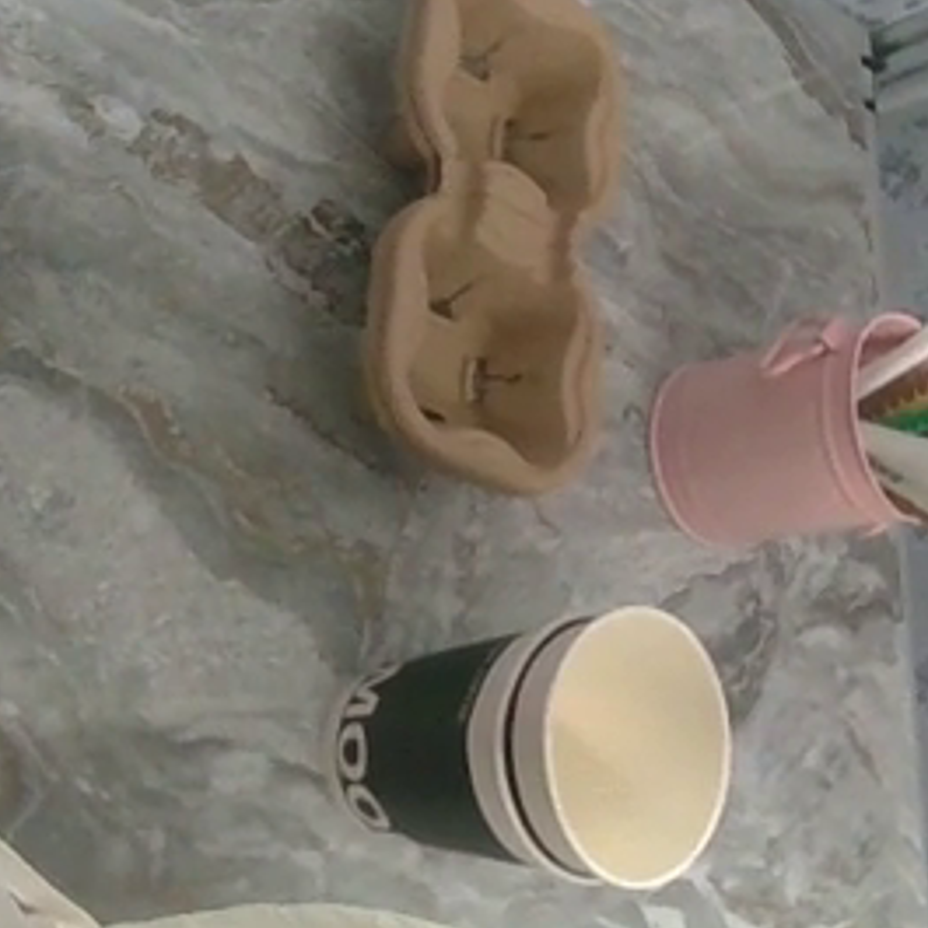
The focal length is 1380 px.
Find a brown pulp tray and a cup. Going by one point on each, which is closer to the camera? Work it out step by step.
Brown pulp tray: at (485, 351), depth ≈ 56.2 cm
Cup: at (593, 775), depth ≈ 49.1 cm
Compare the depths: 49.1 < 56.2
Answer: cup
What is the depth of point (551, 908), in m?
0.571
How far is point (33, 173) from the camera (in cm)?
43.8
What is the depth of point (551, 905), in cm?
57.1
